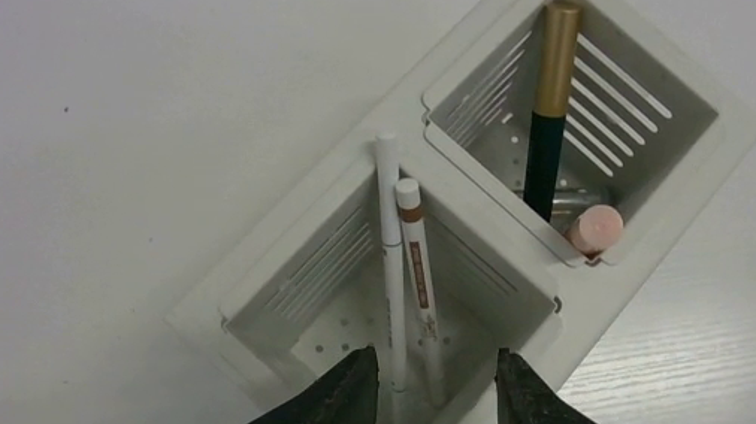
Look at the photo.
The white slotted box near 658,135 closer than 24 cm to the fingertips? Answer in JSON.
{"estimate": true}
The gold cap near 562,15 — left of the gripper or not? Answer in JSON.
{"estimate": false}
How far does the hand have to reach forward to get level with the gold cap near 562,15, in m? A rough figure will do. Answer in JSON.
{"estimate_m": 0.13}
